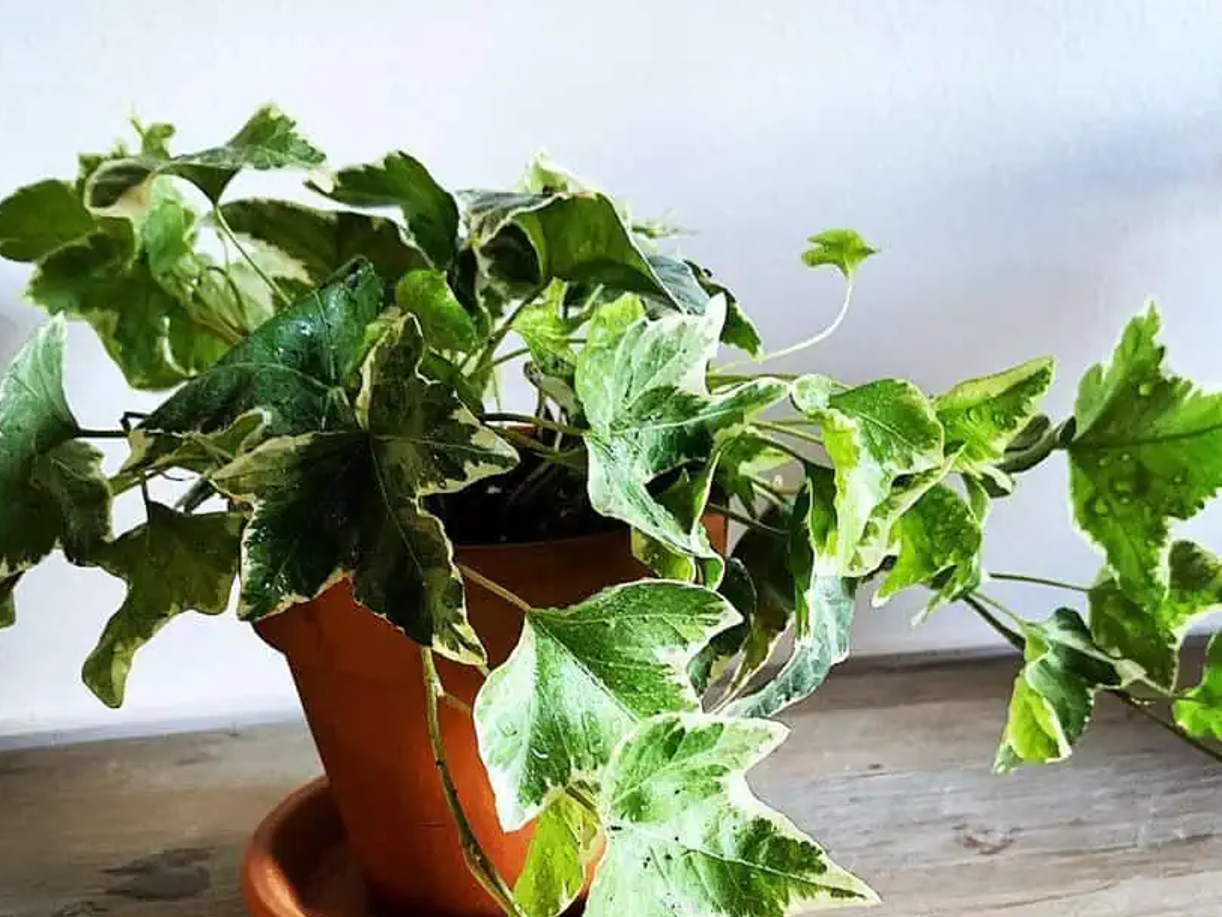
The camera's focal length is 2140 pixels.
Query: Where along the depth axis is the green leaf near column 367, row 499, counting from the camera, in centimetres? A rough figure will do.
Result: about 45 centimetres
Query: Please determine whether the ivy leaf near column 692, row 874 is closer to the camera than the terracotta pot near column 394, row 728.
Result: yes
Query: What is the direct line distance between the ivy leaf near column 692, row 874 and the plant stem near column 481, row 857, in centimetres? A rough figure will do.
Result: about 5 centimetres
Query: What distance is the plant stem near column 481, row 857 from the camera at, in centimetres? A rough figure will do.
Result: about 46 centimetres
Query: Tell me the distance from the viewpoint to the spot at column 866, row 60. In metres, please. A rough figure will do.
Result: about 0.69 metres
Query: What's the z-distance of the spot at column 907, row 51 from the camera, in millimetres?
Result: about 690 millimetres
